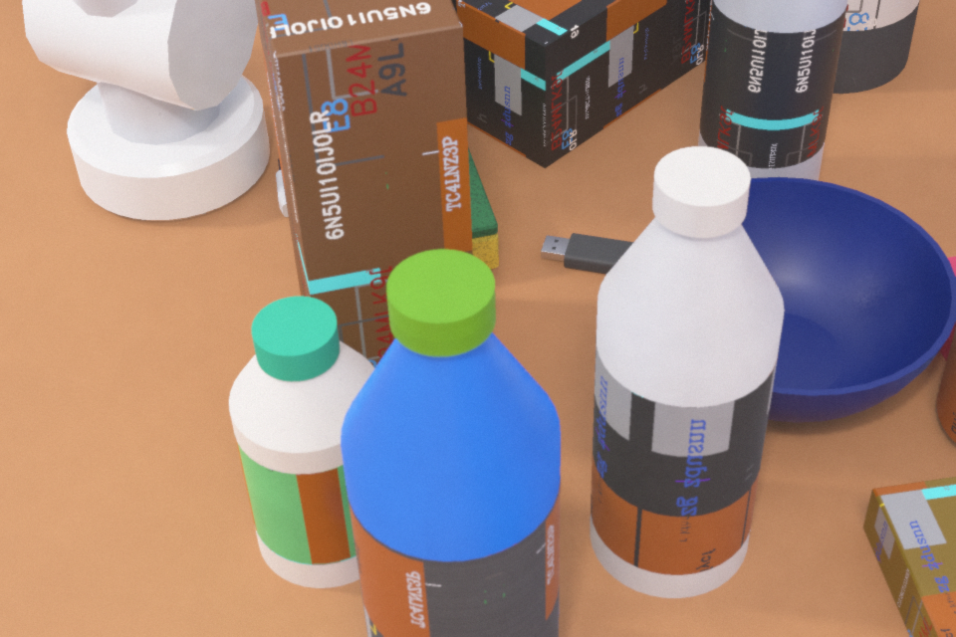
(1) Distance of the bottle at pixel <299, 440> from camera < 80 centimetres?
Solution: yes
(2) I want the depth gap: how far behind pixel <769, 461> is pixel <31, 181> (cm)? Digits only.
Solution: 15.0
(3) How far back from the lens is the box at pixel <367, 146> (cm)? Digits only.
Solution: 54.6
